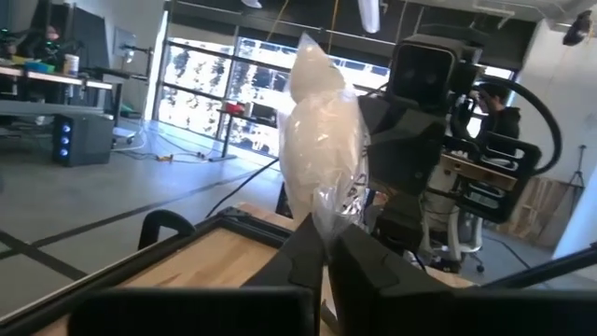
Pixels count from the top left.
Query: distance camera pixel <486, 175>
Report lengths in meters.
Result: Pixel <486, 175> sits about 0.204 meters away.
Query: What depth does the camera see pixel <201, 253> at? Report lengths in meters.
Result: About 0.549 meters from the camera.
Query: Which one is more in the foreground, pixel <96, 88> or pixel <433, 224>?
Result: The closer one is pixel <433, 224>.
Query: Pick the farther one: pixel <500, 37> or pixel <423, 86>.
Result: Pixel <500, 37> is farther.
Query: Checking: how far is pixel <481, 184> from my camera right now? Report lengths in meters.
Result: That's 0.214 meters.
